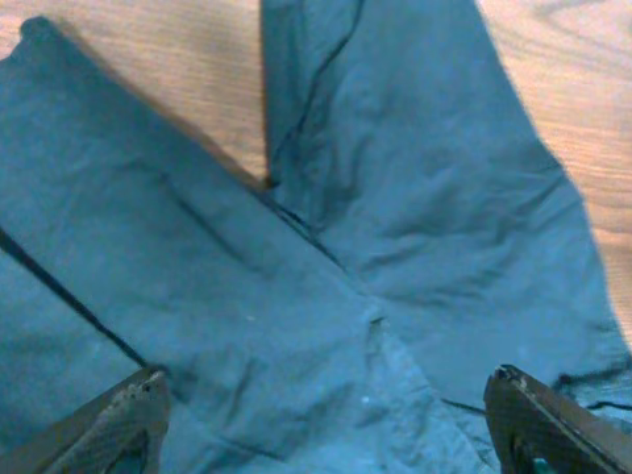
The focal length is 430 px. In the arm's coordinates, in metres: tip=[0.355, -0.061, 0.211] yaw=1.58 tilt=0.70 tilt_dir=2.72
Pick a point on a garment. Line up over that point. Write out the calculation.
Garment: at (331, 298)
Where the gripper would land: (225, 335)
Error right in the picture ≈ 0.070 m
Error up in the picture ≈ 0.026 m
Picture right, in the arm's axes = (cos(yaw), sin(yaw)) = (cos(1.58), sin(1.58)) = (-0.009, 1.000)
Picture up, in the arm's axes = (-sin(yaw), cos(yaw)) = (-1.000, -0.009)
Move = error right * picture right + error up * picture up = 0.070 * (-0.009, 1.000) + 0.026 * (-1.000, -0.009) = (-0.027, 0.070) m
Target = tip + move = (0.355, -0.061) + (-0.027, 0.070) = (0.328, 0.009) m
Length of the move = sqrt((-0.027)^2 + 0.070^2) = 0.075 m
Lined up before the move (within 0.02 m)? 0.075 >= 0.02, so no
